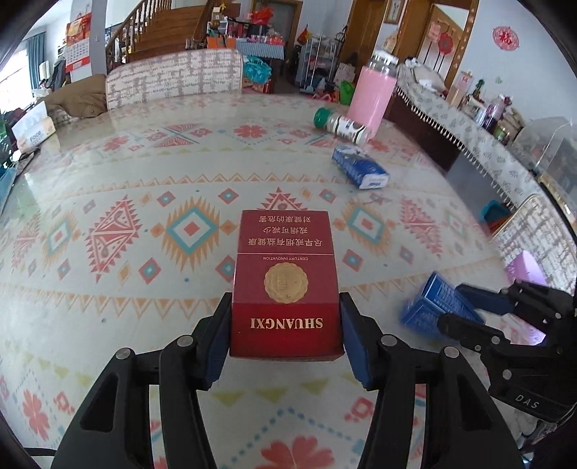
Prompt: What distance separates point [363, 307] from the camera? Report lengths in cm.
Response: Roughly 17.7 cm

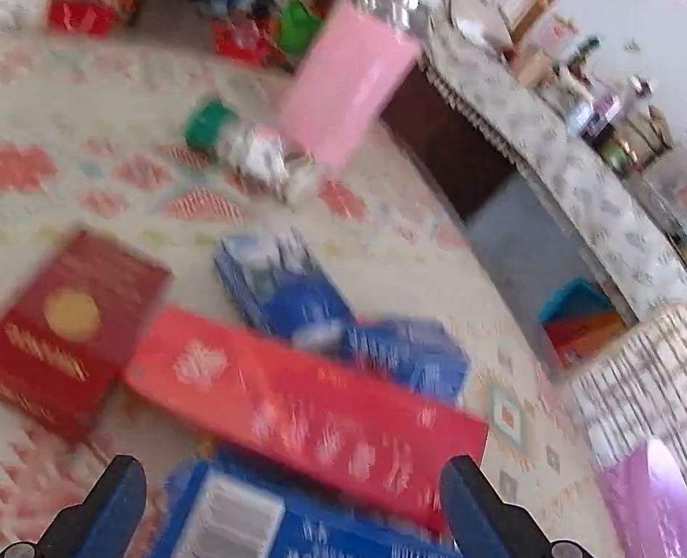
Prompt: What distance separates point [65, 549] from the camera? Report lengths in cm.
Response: Roughly 6.1 cm

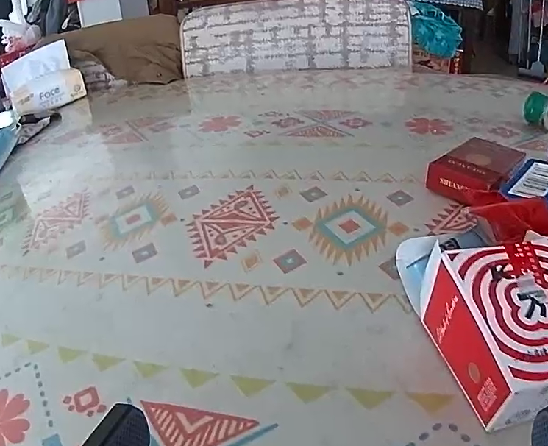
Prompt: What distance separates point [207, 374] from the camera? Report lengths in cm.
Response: Roughly 23.5 cm

